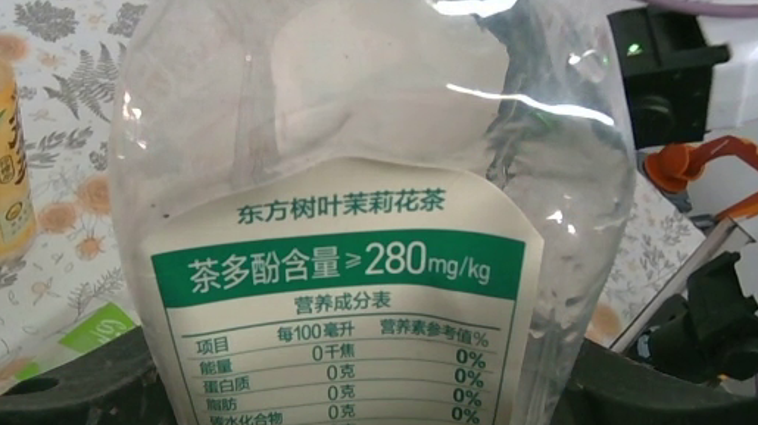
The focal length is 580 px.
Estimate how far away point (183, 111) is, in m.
0.068
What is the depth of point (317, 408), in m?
0.074
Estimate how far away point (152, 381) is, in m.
0.072
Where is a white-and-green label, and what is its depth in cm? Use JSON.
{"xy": [348, 302], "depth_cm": 6.8}
